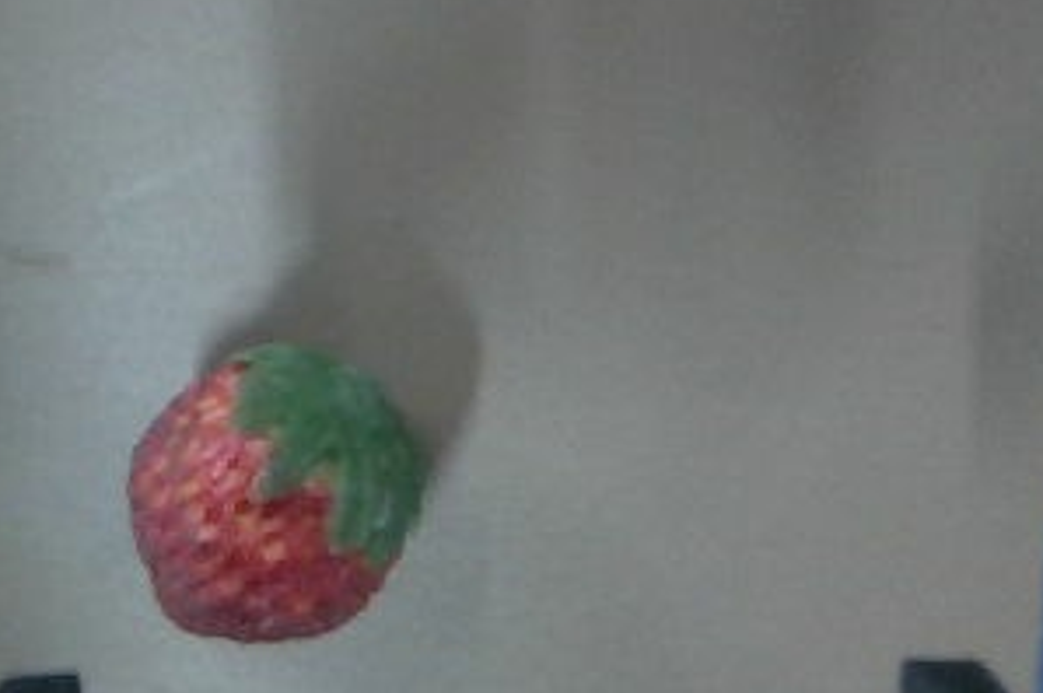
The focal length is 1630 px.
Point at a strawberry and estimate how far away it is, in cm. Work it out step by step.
Location: (281, 470)
Edge pixels: (276, 344), (276, 638)
Span in the image = 638 - 344 = 294 px
Physical span ≈ 3.4 cm
Depth = focal length · physical span / span in the image = 1630 · 3.4 / 294 = 18.9 cm
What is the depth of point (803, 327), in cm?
19.0
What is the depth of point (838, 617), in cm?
19.8
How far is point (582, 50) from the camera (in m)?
0.185
